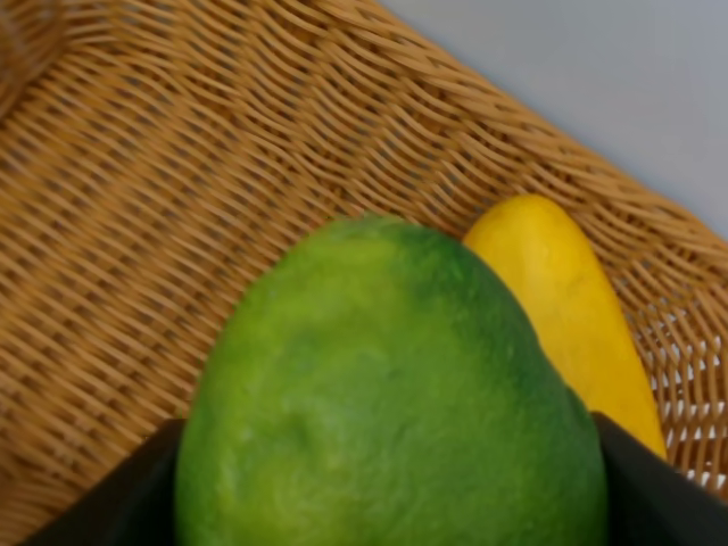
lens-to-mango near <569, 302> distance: 7.5 inches
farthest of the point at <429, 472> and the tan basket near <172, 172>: The tan basket near <172, 172>
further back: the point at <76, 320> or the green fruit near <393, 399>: The point at <76, 320>
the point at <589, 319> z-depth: 7.5 inches
